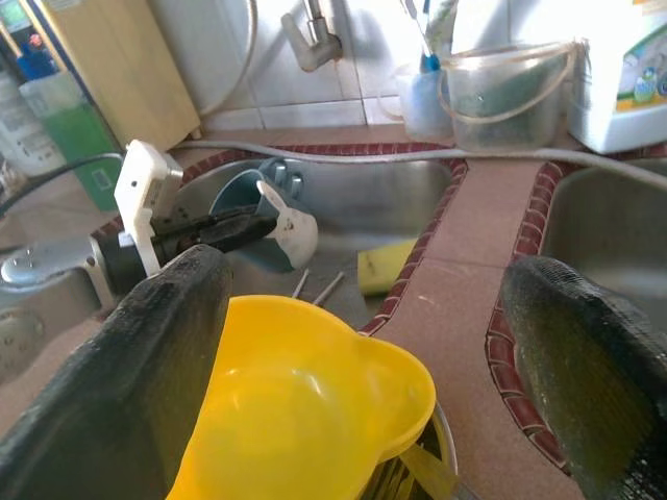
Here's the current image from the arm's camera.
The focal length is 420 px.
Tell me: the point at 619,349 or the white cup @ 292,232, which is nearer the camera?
The point at 619,349.
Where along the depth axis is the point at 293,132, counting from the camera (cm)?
It's roughly 63.0 centimetres from the lens.
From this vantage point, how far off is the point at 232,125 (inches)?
Looks like 27.8 inches.
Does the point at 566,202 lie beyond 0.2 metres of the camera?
Yes
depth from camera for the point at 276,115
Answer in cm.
Roughly 65.4 centimetres.
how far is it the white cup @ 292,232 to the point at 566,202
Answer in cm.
About 25.6 centimetres, straight-line.
